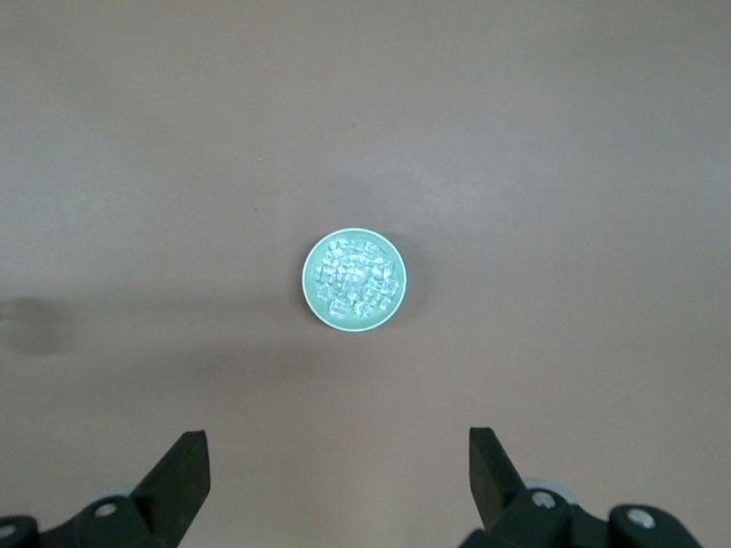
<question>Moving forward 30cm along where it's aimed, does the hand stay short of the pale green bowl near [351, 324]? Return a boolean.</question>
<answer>true</answer>
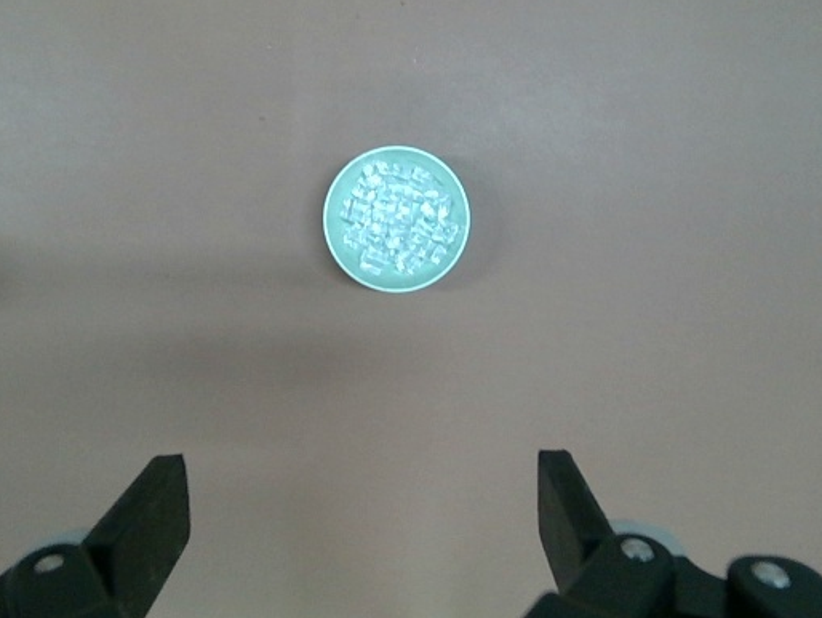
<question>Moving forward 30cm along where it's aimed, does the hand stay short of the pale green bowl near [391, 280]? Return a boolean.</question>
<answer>true</answer>
